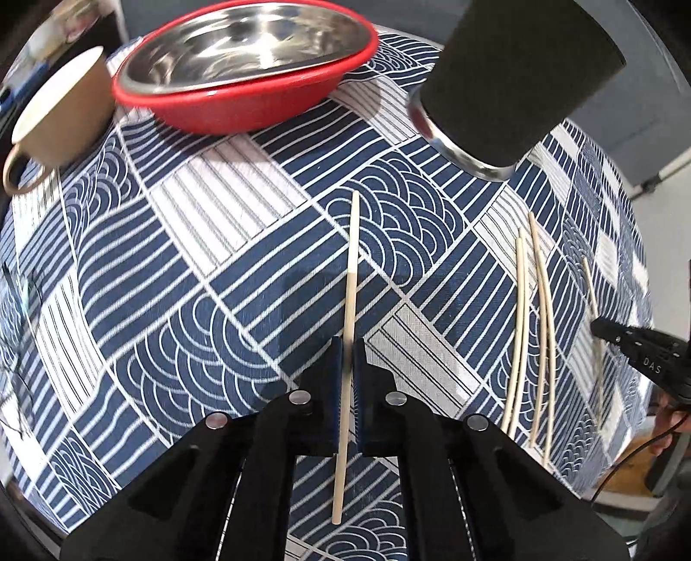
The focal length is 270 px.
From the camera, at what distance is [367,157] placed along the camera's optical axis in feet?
0.528

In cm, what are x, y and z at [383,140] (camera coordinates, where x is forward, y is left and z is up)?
(16.8, -2.8, 9.9)

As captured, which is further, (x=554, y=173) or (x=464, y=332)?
(x=554, y=173)

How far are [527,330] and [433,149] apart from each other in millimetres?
152

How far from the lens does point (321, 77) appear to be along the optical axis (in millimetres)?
98

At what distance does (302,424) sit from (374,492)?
9.2cm

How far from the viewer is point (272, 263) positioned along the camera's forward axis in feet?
0.440

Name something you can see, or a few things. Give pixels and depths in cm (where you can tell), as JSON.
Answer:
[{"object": "black cylindrical holder", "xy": [514, 78]}, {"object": "tan mug", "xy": [61, 112]}, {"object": "steel bowl", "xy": [246, 65], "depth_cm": 14.9}]

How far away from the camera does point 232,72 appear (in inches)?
5.77

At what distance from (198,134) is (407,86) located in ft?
0.616

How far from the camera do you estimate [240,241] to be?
5.24 inches

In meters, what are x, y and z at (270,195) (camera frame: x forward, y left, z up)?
(0.143, 0.042, 0.049)

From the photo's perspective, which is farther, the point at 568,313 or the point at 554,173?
the point at 554,173

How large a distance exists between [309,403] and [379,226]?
108 mm

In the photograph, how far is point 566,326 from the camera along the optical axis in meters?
0.171

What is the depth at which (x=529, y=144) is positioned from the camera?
149mm

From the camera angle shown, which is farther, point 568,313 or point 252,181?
point 568,313

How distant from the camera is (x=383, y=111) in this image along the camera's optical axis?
0.179 m
